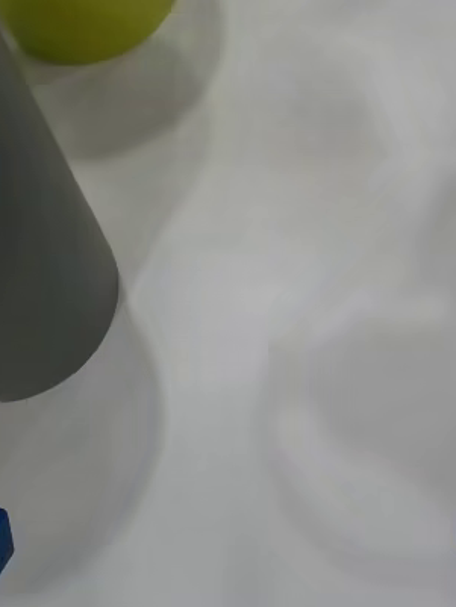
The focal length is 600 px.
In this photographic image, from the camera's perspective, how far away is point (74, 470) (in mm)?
385

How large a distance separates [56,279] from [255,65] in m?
0.26

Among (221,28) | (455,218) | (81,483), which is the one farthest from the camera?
(221,28)

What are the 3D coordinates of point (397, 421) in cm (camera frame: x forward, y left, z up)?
(36.4, -10.6, -7.4)

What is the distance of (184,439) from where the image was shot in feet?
1.25

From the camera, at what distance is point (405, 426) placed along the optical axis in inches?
14.26

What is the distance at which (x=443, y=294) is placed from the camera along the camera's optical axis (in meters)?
0.39

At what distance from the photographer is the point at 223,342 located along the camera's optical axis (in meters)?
0.40

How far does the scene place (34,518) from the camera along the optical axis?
0.38 m

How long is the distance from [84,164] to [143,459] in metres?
0.24

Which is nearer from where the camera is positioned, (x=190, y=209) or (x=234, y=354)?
(x=234, y=354)

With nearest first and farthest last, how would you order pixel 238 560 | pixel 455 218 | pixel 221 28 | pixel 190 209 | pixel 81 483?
pixel 238 560 < pixel 81 483 < pixel 455 218 < pixel 190 209 < pixel 221 28

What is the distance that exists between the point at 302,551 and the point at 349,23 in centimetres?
39.8

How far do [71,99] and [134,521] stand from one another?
33.8 cm

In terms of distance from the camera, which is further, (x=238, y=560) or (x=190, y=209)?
(x=190, y=209)

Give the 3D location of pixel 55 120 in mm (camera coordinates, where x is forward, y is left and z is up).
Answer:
(495, 139, 147)

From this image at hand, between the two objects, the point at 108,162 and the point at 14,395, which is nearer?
the point at 14,395

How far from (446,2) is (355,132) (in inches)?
5.40

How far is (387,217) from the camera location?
1.369ft

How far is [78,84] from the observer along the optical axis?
0.51 metres

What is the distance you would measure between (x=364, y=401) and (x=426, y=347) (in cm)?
5.4

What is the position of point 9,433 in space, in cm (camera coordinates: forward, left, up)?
(40.1, 14.8, -8.9)

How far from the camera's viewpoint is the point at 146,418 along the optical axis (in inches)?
15.35
